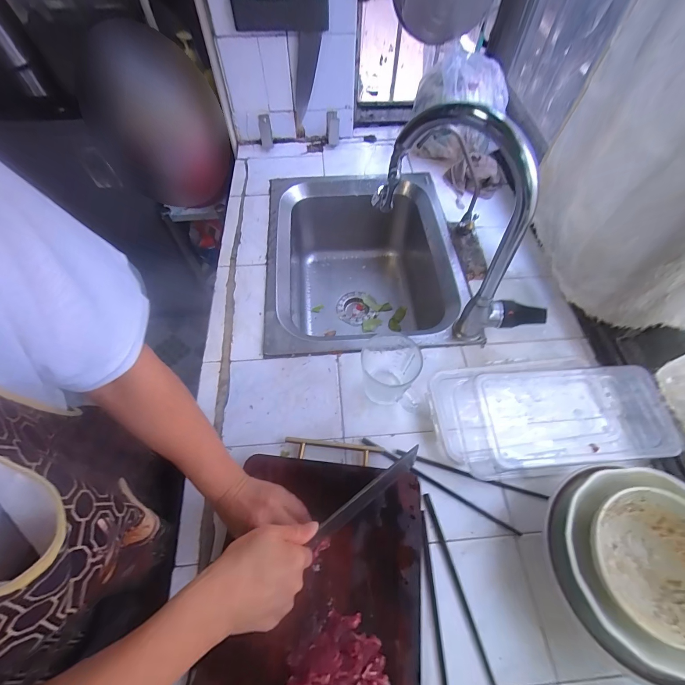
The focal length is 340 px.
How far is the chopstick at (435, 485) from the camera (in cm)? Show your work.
Endpoints: (362, 439), (521, 535)
True size ≈ 26.9 cm
Apparent size = √((521 − 362)² + (535 − 439)²) = 186 px
Depth = focal length × true size ÷ apparent size = 340 × 26.9 ÷ 186 = 49.2 cm
